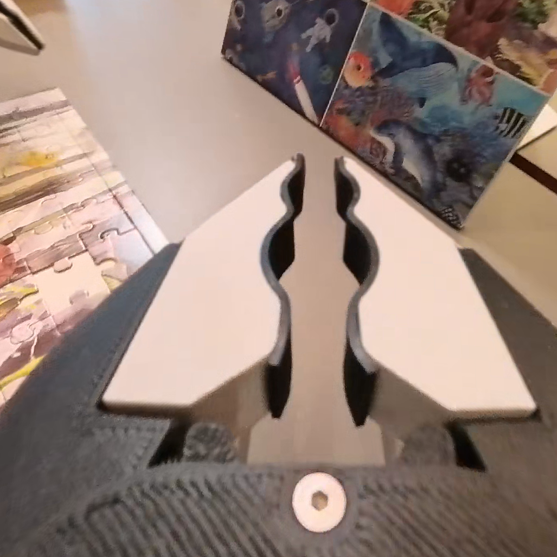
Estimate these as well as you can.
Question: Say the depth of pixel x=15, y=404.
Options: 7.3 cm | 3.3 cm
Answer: 7.3 cm

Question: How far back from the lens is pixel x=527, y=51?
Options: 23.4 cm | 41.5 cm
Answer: 23.4 cm

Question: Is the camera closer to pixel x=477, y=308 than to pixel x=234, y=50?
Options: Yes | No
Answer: Yes

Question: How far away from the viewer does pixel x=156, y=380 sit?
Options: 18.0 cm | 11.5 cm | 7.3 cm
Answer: 7.3 cm

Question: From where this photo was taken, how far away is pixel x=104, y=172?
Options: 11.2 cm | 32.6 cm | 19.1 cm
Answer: 32.6 cm

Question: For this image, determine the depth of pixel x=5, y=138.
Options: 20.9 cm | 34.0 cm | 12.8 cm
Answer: 34.0 cm

